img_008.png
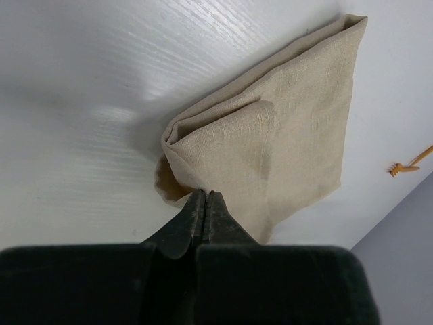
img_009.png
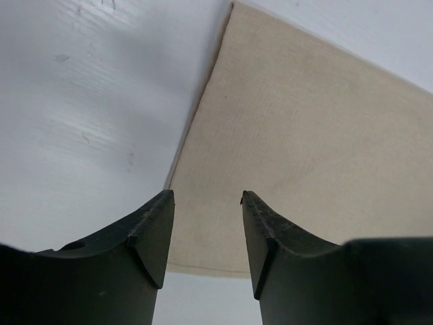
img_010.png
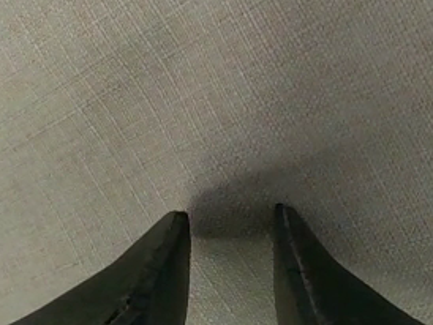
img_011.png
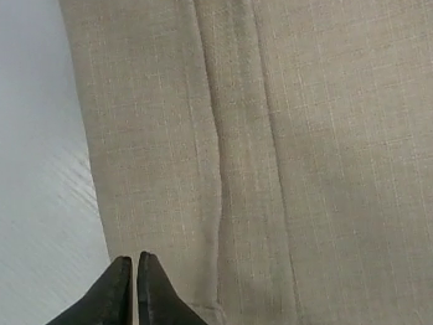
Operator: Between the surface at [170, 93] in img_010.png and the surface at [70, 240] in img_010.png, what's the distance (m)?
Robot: About 0.055 m
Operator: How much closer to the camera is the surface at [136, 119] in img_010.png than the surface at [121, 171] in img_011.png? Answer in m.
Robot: 0.058 m
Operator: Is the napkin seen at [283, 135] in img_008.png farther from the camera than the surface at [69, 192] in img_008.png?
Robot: Yep
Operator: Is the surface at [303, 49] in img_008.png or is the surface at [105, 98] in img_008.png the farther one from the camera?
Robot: The surface at [303, 49] in img_008.png
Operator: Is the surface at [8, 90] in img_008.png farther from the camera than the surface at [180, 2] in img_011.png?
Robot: Nope
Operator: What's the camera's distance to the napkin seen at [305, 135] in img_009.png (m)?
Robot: About 0.249 m
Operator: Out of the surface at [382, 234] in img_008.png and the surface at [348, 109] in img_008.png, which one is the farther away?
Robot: The surface at [382, 234] in img_008.png
